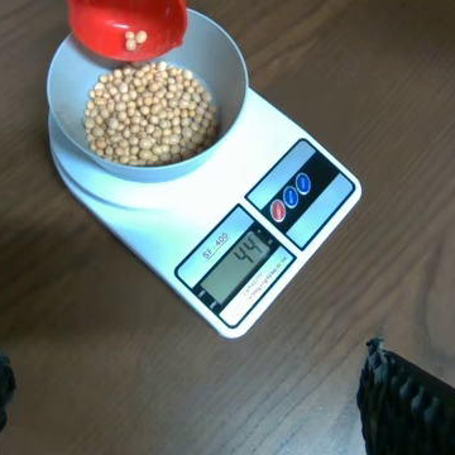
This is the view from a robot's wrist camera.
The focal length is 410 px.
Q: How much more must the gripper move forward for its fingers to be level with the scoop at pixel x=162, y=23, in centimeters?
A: It's 19.5 cm.
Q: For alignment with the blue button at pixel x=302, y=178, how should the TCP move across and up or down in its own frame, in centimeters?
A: Shift 8.3 cm to the right and 2.7 cm down.
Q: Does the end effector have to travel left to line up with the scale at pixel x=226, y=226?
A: No
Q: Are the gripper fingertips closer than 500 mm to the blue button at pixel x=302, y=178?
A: Yes
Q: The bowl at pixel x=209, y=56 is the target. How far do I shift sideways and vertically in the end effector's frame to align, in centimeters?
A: The alignment correction needed for the bowl at pixel x=209, y=56 in the tool frame is 1.4 cm to the right and 5.5 cm up.
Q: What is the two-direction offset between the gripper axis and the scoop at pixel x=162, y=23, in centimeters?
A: To line the gripper up with the scoop at pixel x=162, y=23 in its own frame, it should move 1.5 cm to the left and 7.4 cm up.
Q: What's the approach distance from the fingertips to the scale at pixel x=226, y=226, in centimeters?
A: Approximately 18.4 cm.
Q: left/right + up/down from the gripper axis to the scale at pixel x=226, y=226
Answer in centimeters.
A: To center the scale at pixel x=226, y=226 on the tool axis, the gripper moves 2.6 cm to the right and 5.2 cm down.
